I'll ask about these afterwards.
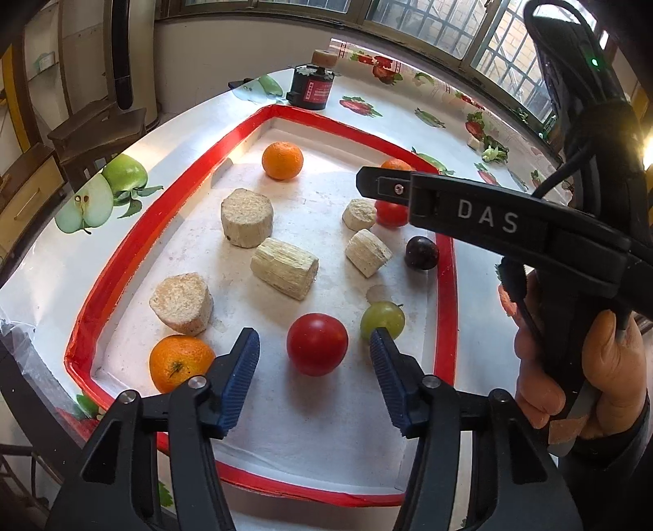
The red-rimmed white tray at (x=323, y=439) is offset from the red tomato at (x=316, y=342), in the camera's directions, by 0.4 centimeters right, 5.9 centimeters down and 0.1 centimeters forward.
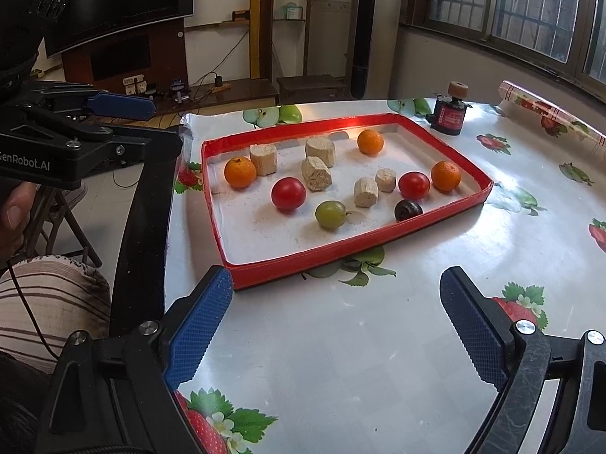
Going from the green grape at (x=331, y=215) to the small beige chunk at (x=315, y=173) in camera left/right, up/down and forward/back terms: 1.6 centimeters left, 3.9 centimeters up and 4.4 centimeters forward.
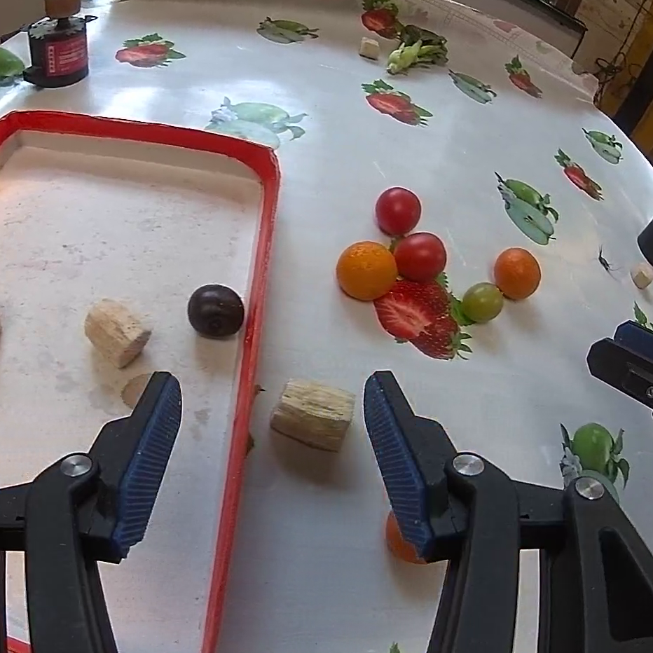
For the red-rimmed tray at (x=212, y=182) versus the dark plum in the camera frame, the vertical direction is up.
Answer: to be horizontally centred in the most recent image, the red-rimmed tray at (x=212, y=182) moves right.
